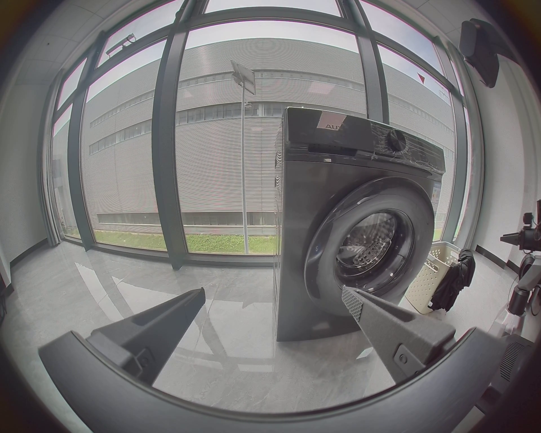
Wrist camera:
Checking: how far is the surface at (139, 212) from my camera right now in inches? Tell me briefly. 39.5 in or so.
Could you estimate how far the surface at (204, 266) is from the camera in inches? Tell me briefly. That's 41.9 in.
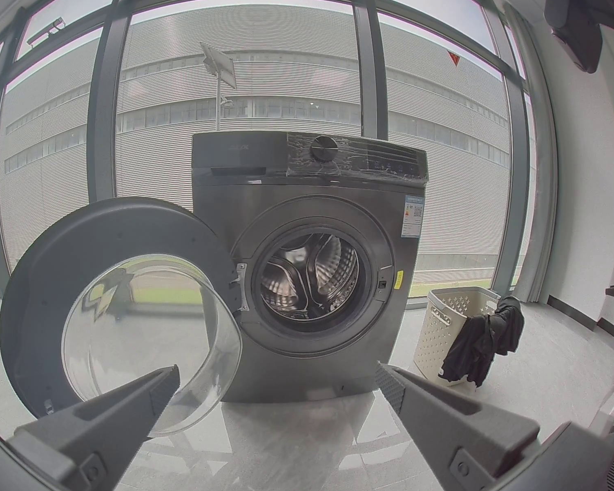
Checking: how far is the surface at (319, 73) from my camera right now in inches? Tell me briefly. 39.5 in or so.
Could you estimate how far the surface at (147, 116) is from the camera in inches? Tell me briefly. That's 33.9 in.
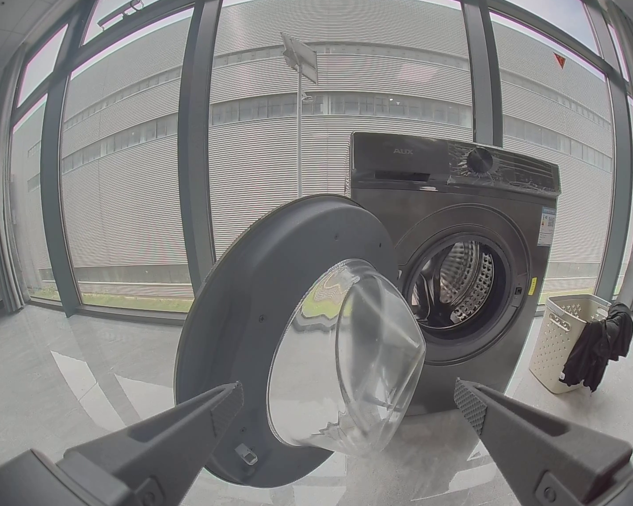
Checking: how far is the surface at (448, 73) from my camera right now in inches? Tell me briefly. 36.2 in or so.
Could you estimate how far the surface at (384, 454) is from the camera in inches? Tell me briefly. That's 19.8 in.
